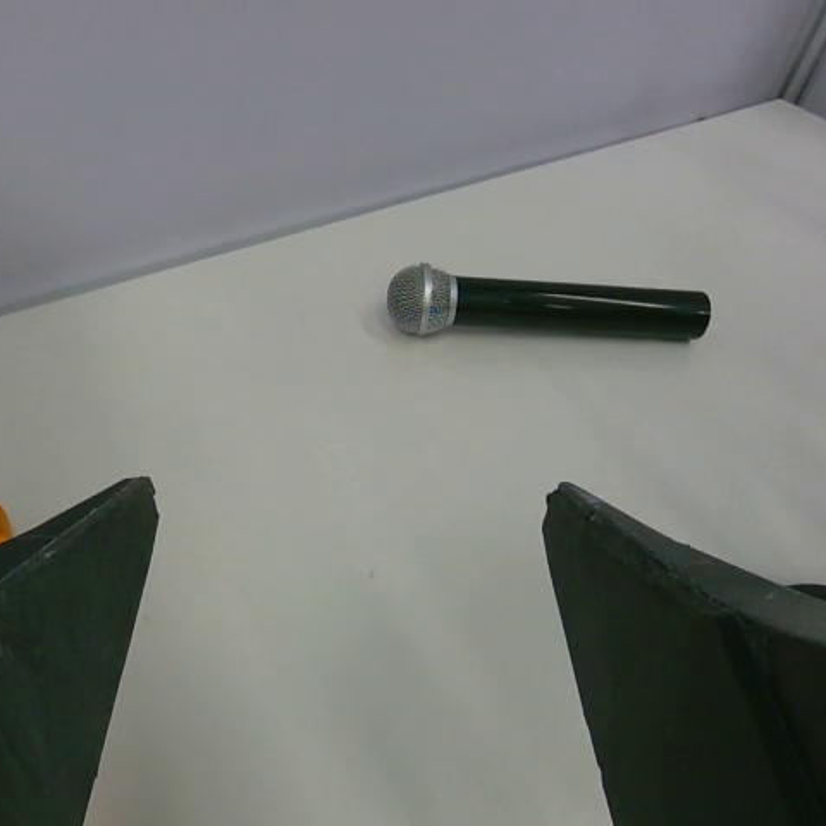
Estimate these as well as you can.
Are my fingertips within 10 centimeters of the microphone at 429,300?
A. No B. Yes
A. No
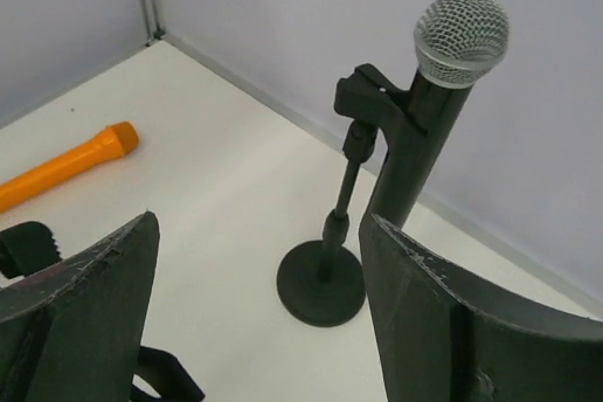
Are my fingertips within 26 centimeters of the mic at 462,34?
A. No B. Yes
B. Yes
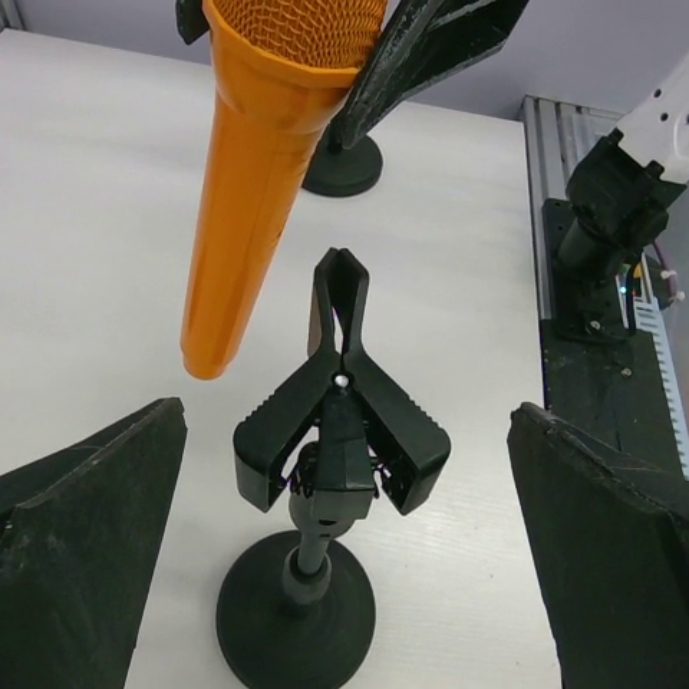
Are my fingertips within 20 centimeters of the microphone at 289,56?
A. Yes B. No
A. Yes
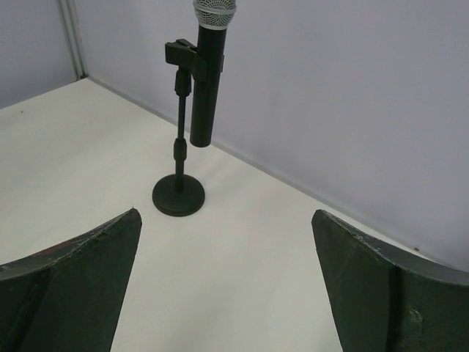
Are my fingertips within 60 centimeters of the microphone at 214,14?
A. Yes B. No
A. Yes
